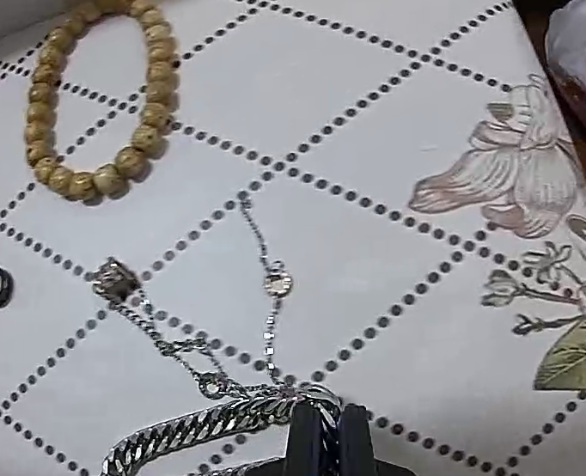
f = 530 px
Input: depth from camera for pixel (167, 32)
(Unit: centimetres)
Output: around 18.3 cm
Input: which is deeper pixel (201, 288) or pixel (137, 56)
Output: pixel (137, 56)
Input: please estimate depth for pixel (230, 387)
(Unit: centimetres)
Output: around 15.0 cm
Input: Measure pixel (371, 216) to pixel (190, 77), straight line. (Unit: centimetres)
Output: around 8.1 cm
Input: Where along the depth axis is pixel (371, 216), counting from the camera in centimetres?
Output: around 16.0 cm
